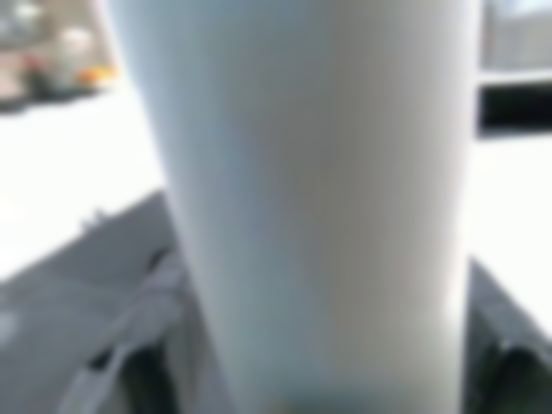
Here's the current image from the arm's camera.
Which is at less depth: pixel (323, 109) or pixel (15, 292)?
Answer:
pixel (323, 109)
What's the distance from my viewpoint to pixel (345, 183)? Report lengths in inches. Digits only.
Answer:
2
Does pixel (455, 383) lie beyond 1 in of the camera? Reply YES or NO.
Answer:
YES
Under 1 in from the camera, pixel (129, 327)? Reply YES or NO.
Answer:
NO
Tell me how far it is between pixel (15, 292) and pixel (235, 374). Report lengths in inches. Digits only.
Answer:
18
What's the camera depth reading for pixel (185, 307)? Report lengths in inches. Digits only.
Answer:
3
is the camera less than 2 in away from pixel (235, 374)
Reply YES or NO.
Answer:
NO
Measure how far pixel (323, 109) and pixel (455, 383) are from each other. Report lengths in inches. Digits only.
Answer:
2
